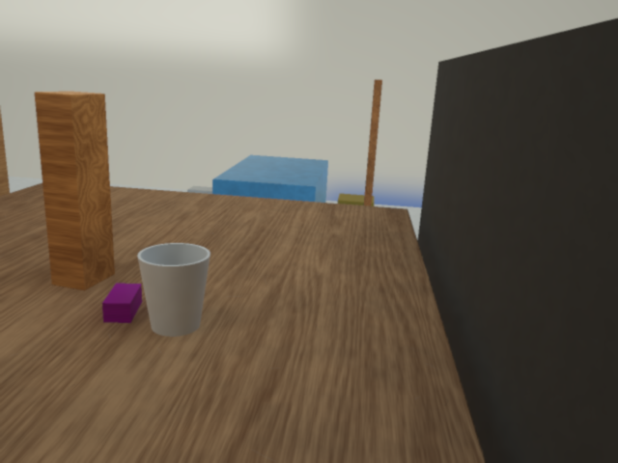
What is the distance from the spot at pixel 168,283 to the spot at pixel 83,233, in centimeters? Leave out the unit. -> 18.6
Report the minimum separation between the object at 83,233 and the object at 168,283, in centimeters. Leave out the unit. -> 12.2
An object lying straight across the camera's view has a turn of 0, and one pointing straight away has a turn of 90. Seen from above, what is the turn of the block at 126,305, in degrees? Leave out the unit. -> 85
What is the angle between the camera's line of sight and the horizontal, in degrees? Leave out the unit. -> 16
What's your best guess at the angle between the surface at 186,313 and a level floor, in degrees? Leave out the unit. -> 82
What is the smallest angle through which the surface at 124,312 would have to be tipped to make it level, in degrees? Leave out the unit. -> 90
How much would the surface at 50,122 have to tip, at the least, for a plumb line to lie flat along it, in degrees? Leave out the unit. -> 0
